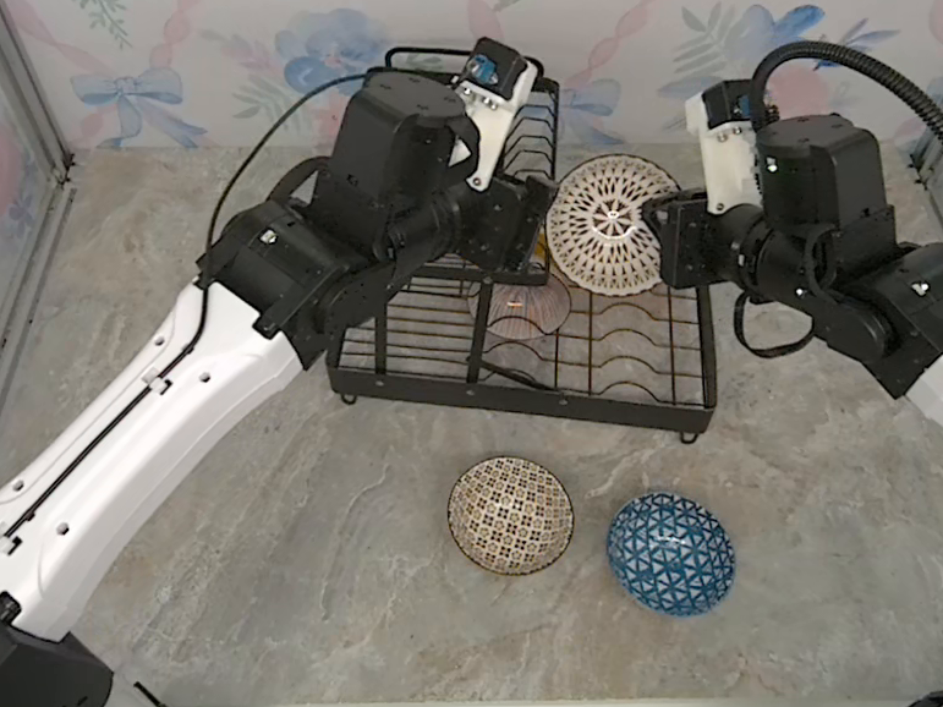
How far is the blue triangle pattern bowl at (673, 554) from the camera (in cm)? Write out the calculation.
Opposite edges: (632, 595), (714, 513)
True span ≈ 11.0 cm
Apparent span = sqrt((714 - 632)^2 + (595 - 513)^2) = 116 px
Focal length ≈ 910 px
Depth = focal length * true span / apparent span = 910 * 11.0 / 116 = 86.3 cm
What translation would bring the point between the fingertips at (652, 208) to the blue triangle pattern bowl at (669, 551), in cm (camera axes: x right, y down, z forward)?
4.6, 32.5, 12.6
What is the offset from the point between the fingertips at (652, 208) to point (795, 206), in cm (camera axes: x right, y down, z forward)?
4.2, 0.8, -19.9
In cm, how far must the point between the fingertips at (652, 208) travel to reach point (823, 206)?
22.0
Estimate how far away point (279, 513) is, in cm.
91.4
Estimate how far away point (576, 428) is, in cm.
97.8
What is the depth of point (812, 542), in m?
0.901
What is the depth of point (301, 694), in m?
0.809
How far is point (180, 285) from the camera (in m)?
1.094
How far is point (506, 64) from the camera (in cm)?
57.9
